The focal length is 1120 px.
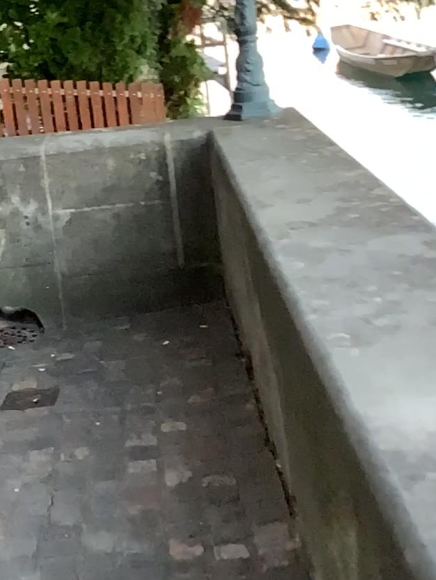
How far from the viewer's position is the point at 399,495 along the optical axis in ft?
5.14

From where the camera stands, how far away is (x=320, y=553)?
2.46 meters

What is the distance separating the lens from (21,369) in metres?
4.38

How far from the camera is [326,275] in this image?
2522mm

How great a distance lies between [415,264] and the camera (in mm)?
2524

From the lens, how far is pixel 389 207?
3091 mm

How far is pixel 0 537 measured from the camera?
3.02m

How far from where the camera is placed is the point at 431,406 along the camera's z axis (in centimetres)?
179

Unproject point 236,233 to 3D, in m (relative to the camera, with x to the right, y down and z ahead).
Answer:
(0.06, -0.19, 3.71)

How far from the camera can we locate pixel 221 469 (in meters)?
3.36
